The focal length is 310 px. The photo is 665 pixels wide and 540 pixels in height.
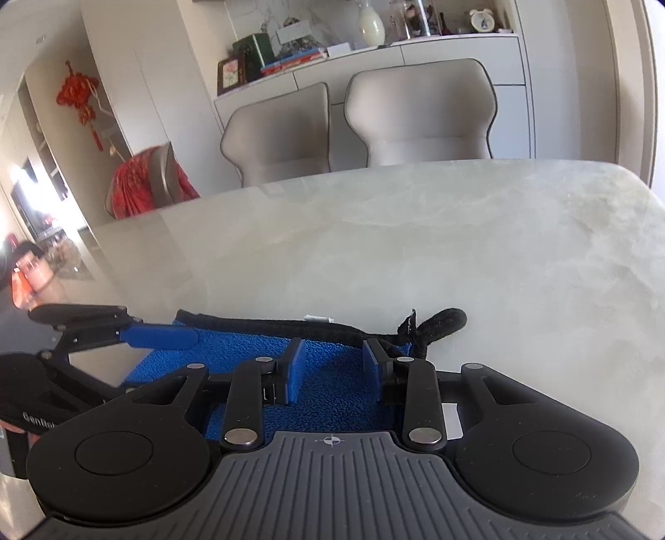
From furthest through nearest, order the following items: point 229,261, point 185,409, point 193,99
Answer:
point 193,99, point 229,261, point 185,409

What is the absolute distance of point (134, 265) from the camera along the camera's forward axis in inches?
16.09

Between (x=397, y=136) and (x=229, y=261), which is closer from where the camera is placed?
(x=229, y=261)

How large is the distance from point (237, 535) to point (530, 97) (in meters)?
1.179

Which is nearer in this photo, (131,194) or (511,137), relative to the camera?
(511,137)

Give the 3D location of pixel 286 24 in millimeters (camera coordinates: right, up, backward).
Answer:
(-230, 1195, -1103)

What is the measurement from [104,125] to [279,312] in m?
3.029

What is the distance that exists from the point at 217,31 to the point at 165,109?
0.470 metres

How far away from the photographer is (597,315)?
14.2cm

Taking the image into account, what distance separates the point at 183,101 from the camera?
1161 mm

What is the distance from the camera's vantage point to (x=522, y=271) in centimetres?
19.3

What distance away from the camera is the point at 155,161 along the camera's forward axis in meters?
0.952

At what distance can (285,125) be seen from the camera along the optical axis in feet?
3.078

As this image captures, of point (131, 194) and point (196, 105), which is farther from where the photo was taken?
point (196, 105)

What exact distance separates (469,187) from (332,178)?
0.647 ft

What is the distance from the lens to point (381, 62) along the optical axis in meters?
0.869

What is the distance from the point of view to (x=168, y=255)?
0.390m

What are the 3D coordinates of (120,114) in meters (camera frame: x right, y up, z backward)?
(-1.227, 0.925, -1.283)

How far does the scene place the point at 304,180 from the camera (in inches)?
17.88

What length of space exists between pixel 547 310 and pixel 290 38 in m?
1.558

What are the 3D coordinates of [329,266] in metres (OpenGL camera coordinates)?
(-0.005, 0.008, -0.261)

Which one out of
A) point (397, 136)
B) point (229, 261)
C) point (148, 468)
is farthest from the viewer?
point (397, 136)

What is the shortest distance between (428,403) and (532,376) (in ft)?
0.343
